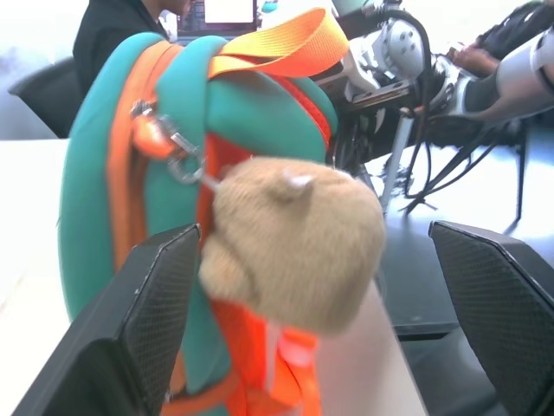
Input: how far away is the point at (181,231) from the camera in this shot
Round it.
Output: 4 in
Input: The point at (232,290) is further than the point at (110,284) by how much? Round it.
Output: 2 in
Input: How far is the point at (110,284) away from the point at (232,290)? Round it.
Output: 2 in
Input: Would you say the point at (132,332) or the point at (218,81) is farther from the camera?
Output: the point at (218,81)
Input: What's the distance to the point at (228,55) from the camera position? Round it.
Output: 6 in
